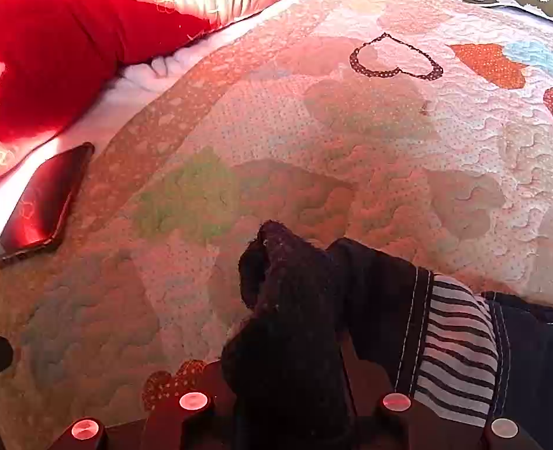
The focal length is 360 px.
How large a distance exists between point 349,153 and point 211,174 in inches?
4.16

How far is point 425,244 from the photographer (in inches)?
8.15

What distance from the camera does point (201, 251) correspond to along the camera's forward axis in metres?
0.230

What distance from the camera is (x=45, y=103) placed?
320 millimetres

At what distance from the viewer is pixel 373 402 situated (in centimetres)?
7.7

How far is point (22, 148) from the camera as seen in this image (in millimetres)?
327

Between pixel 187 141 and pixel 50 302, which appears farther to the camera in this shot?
pixel 187 141

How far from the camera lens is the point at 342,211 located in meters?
0.232

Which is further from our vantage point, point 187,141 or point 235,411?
point 187,141

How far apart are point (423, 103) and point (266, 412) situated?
0.965 ft

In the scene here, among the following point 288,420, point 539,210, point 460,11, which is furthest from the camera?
point 460,11

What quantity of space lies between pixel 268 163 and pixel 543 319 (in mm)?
215

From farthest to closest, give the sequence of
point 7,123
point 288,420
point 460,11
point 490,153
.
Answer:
point 460,11 > point 7,123 > point 490,153 > point 288,420

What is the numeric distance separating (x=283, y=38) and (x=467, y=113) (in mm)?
251

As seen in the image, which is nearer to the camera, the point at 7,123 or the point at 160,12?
the point at 7,123

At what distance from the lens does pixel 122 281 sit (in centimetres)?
21.8

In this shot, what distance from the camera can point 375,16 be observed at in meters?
0.425

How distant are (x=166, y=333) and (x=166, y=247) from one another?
63 mm

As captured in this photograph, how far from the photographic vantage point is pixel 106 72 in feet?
1.234

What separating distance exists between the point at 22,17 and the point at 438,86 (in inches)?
16.92

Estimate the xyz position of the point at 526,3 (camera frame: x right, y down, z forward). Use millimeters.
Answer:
(401, -369, 393)

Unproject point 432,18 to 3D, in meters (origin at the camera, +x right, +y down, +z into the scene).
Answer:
(0.214, -0.292, 0.408)

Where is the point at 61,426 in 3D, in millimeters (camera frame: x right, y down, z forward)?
(-138, 124, 170)
